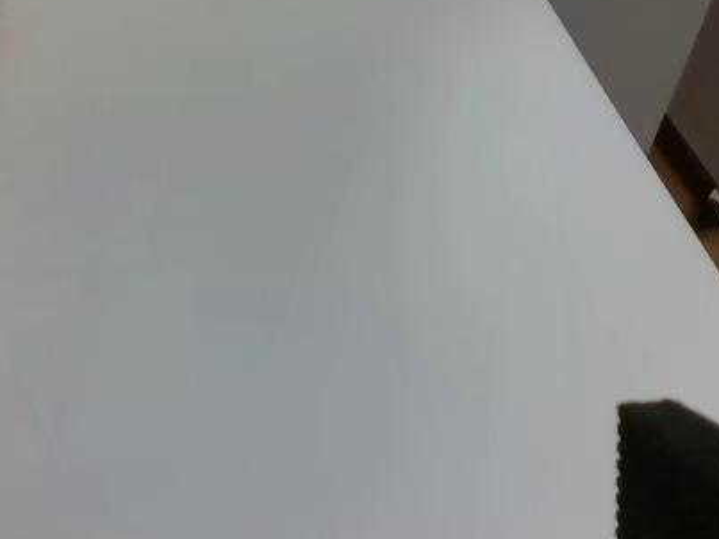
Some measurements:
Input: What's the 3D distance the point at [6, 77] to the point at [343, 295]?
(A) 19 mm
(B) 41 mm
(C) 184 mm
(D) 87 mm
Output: (C) 184 mm
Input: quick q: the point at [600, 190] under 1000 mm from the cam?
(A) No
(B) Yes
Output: (B) Yes
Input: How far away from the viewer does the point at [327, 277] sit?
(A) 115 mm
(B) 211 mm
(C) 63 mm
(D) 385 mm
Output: (D) 385 mm
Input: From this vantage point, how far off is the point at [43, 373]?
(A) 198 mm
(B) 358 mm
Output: (B) 358 mm
